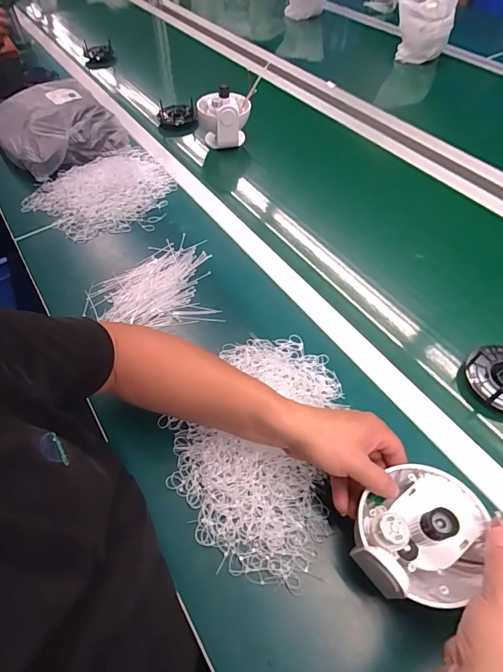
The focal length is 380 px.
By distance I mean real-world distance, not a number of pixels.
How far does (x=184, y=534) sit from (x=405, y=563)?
224mm

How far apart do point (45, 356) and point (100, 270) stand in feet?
1.251

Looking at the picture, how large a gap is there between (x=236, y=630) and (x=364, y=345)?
57.8 centimetres

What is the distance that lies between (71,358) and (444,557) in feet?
1.256

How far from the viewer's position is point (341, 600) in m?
0.381

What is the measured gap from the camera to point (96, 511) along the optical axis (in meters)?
0.291

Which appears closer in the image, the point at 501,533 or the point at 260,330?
the point at 501,533

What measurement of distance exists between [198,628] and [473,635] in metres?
0.244

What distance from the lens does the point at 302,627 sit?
1.192 feet

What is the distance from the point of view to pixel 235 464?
43.5cm

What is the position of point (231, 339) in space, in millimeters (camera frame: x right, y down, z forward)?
(-33, 8, 566)

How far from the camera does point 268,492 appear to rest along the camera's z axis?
0.423 m

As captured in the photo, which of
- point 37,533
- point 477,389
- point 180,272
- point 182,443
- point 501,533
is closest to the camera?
point 37,533

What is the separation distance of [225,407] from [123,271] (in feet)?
1.274

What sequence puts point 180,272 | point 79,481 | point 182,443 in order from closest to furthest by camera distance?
point 79,481
point 182,443
point 180,272

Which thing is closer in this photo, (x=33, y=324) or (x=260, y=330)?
(x=33, y=324)

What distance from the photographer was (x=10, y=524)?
206 mm

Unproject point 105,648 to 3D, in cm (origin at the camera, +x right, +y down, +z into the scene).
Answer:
(-9.4, 20.0, 22.5)

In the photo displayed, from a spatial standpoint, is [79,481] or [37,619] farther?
[79,481]

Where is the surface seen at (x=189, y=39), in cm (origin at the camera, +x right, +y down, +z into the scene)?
(-22.3, -100.9, 133.5)

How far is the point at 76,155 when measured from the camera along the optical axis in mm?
823

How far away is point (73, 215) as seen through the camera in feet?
2.380

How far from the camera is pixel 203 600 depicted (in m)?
0.377
